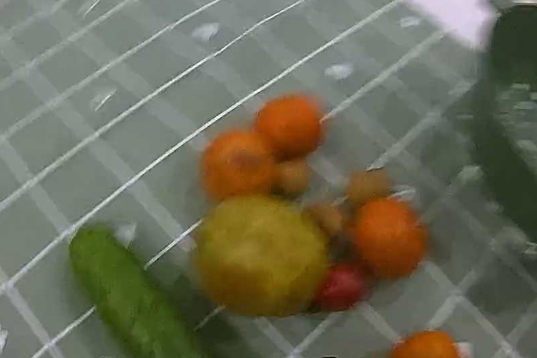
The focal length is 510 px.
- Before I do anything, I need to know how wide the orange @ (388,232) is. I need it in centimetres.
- 4.5 cm
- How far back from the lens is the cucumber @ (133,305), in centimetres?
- 24.8 cm
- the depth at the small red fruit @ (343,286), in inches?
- 10.5 in
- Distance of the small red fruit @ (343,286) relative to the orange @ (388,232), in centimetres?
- 3.8 cm
